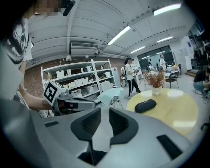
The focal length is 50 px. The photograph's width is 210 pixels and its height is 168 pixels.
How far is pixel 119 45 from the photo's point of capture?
2.684 meters

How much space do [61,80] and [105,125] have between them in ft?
6.526

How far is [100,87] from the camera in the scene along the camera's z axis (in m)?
2.099

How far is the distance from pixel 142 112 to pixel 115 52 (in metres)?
4.180

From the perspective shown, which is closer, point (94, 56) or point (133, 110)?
point (133, 110)

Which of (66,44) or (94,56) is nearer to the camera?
(66,44)

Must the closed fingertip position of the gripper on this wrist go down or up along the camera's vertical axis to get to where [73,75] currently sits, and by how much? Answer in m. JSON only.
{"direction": "up", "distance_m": 0.306}

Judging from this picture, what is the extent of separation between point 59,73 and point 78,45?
1.361m

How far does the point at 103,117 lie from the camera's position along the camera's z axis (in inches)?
51.02

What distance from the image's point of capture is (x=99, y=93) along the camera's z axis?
2.379 m

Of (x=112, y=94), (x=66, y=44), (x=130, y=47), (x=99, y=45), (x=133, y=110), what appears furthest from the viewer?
(x=130, y=47)

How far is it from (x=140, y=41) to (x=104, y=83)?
11.823ft

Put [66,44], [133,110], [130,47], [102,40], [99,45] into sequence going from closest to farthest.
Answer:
1. [133,110]
2. [66,44]
3. [102,40]
4. [99,45]
5. [130,47]

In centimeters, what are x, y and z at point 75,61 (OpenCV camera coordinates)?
(-138.6, -99.6, 207.3)

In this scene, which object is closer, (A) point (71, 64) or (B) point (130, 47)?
(A) point (71, 64)

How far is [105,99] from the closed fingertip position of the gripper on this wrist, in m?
0.989

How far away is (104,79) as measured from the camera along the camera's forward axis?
2.321 metres

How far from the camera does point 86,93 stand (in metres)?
1.804

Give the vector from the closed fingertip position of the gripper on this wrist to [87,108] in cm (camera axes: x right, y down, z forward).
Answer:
(-5.1, 3.1, 4.2)

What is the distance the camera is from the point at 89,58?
2530 mm

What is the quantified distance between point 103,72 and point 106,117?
7.024 feet

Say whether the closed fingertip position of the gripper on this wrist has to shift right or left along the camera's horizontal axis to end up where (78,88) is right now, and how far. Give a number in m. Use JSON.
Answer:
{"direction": "left", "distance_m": 0.981}

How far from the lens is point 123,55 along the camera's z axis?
4.047 meters

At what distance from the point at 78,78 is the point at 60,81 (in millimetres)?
737

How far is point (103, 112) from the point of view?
1467 mm

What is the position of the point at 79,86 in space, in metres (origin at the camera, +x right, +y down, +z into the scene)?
(-0.870, 0.131, 1.635)

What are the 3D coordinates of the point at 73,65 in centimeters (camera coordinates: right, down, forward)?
(-117.6, -62.9, 161.1)
